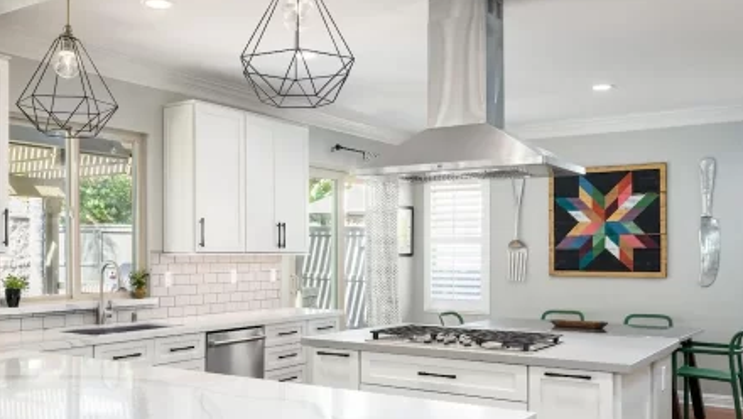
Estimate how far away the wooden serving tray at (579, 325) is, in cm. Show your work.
Edge pixels: (550, 322), (607, 325)
Real span ≈ 34.4 cm
Span in pixels = √((607 - 550)² + (325 - 322)²) = 57 px
Focal length ≈ 750 px
Distance from the camera = focal length · real span / span in pixels = 750 · 34.4 / 57 = 452.6 cm
